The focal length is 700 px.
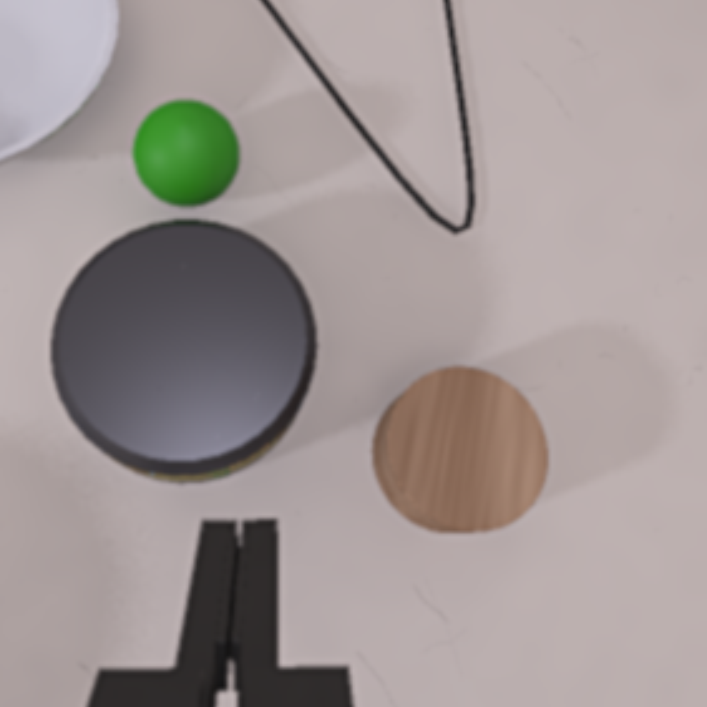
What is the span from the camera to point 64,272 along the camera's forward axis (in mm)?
249

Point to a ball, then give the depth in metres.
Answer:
(187, 152), 0.229 metres

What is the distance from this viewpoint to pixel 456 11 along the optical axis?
309mm

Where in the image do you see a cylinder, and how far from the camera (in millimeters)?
(461, 451), 228 millimeters

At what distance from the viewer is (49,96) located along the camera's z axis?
0.857ft

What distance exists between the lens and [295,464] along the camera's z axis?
0.246m

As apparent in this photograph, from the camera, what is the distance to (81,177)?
10.22 inches

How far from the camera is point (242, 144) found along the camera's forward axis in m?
0.275

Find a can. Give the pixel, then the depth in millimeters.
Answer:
[184,350], 214 millimeters

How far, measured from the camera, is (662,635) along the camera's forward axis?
0.253 m
